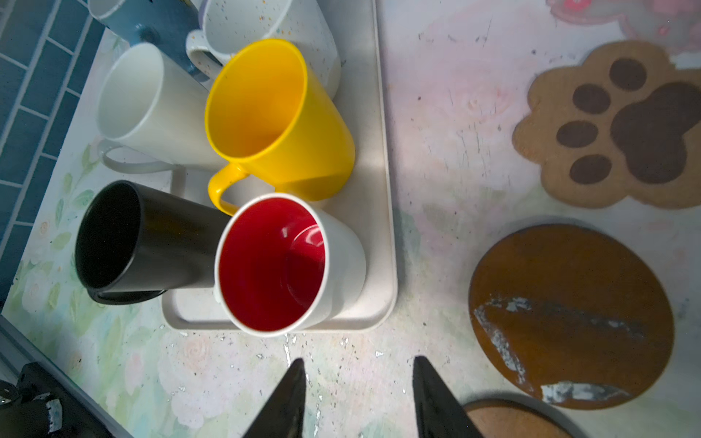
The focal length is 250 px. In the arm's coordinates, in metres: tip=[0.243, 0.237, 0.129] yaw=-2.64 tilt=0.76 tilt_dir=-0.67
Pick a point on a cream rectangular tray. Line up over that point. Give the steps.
Cream rectangular tray: pixel (368, 113)
Going straight down, the gripper lands at: (404, 324)
Error right in the image ≈ -0.028 m
Error up in the image ≈ 0.188 m
Image right, in the arm's axes = (cos(yaw), sin(yaw)) = (cos(-2.64), sin(-2.64)) = (-0.877, -0.481)
Image up, in the arm's axes = (-sin(yaw), cos(yaw)) = (0.481, -0.877)
Move = error right × image right + error up × image up = -0.028 × (-0.877, -0.481) + 0.188 × (0.481, -0.877) = (0.115, -0.151) m
New position = tip + move = (0.243, 0.237) + (0.115, -0.151) = (0.358, 0.086) m
Distance to move = √(0.115² + (-0.151)²) = 0.190 m
Already lined up (within 0.02 m)? 0.190 ≥ 0.02, so no
